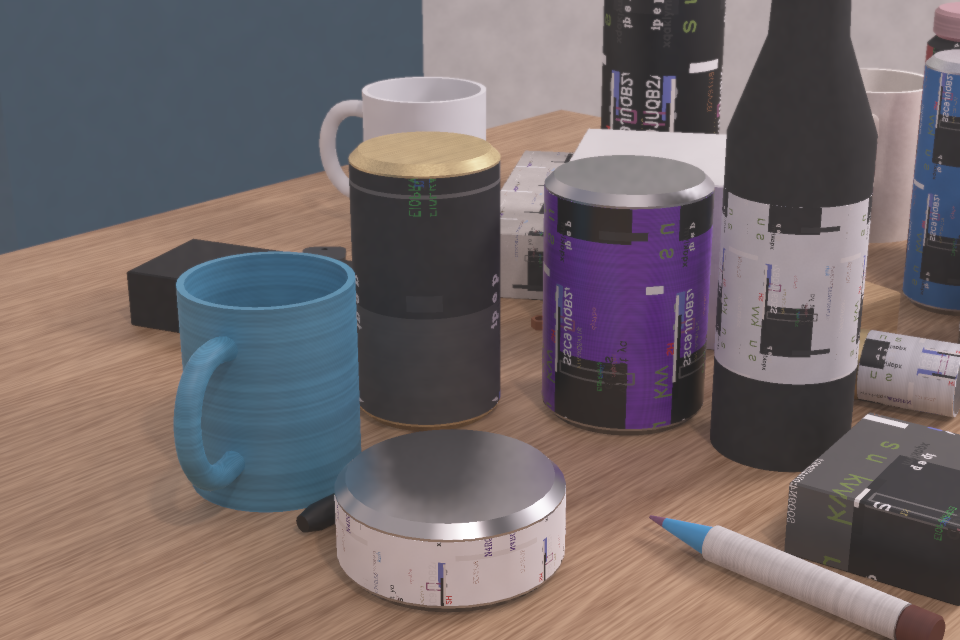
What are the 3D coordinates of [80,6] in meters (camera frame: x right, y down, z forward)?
(-0.581, -0.456, 2.195)

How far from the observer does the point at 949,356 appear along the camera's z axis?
26.34 inches

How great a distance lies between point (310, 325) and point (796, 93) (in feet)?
0.681

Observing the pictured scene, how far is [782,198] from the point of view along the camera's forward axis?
0.592 metres

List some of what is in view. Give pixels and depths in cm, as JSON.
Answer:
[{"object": "battery", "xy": [908, 372], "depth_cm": 67.3}, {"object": "can", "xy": [626, 292], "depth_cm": 63.8}]

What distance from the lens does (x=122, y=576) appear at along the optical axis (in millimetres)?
554

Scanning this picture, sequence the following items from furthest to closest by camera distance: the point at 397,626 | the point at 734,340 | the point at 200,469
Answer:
1. the point at 734,340
2. the point at 200,469
3. the point at 397,626

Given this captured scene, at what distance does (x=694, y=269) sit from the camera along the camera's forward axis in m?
0.646

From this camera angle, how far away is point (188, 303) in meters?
0.582

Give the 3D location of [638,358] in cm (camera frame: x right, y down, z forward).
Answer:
(6.8, 1.7, 64.8)

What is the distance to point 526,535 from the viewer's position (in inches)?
20.69

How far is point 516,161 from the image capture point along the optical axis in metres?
1.108

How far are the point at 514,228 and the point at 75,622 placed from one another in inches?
14.74

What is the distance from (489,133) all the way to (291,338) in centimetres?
63.7

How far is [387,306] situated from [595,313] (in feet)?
0.293

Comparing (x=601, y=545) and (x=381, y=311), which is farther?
(x=381, y=311)

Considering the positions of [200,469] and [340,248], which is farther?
[340,248]

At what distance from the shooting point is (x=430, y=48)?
12.207 feet
